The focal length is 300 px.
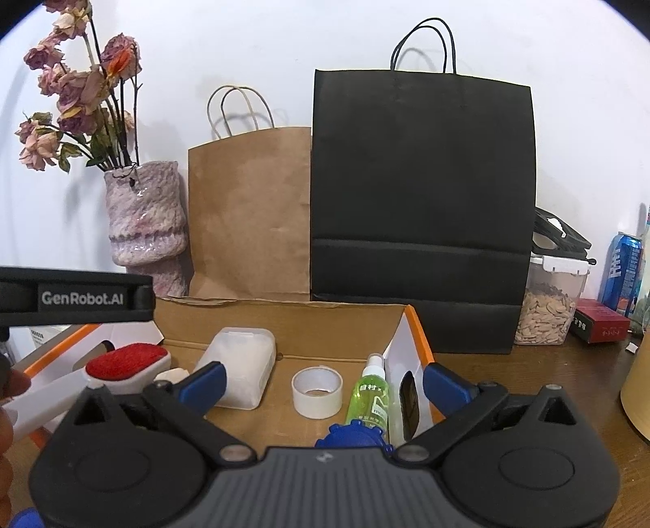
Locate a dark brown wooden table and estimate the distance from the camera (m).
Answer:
(528, 378), 0.280 m

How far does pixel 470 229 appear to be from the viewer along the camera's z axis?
298 mm

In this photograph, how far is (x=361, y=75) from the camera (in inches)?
10.62

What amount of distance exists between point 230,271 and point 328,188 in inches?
7.40

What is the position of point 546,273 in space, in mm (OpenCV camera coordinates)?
(270, -25, 299)

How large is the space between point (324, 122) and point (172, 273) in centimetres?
32.6

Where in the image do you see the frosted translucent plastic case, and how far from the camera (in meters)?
(240, 371), 0.259 meters

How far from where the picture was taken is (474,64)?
1.024 feet

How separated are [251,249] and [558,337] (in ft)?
1.47

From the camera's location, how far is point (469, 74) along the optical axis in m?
0.32

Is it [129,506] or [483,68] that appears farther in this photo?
[483,68]

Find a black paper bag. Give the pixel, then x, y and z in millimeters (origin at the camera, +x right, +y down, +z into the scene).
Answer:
[422,211], at (103, -88, 304)

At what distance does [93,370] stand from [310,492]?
0.24 metres

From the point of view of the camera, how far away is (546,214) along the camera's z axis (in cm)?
33.2

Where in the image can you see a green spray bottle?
(368, 400)

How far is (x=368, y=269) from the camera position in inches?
13.26

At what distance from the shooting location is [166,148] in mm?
440

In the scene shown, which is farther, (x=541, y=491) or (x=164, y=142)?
(x=164, y=142)

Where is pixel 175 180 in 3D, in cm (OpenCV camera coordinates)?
(-23.5, -17.5, 40.6)

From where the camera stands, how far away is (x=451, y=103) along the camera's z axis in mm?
258
